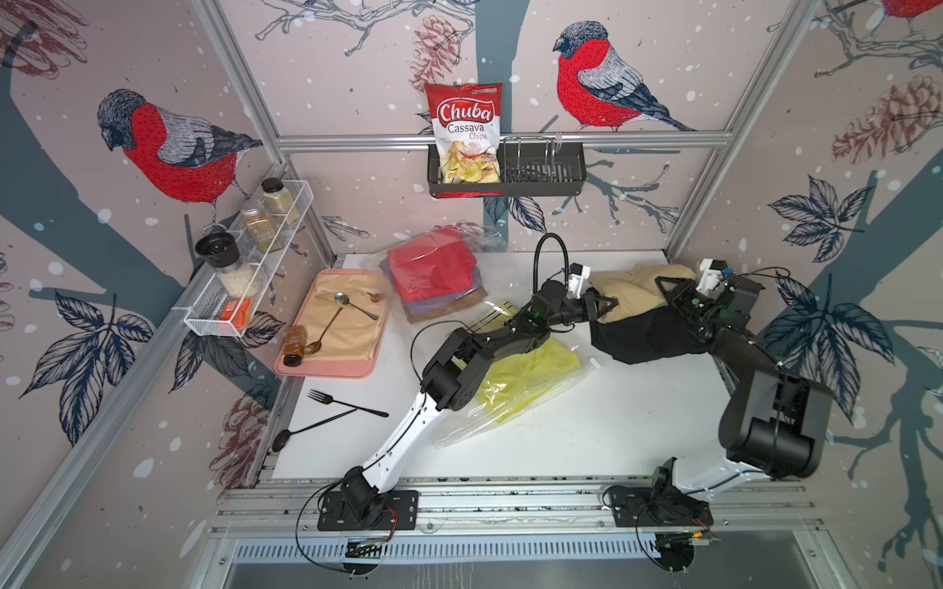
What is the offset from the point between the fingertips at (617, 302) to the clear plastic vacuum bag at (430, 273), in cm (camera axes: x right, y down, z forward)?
-49.3, -7.8, 16.1
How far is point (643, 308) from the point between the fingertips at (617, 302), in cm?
6.5
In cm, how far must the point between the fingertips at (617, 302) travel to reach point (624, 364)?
18.1
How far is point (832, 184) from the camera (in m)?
0.692
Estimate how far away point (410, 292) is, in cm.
100.2
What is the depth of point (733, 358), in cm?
59.4
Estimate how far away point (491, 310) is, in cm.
101.9
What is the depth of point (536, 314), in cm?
83.9
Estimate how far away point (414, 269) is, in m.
1.061
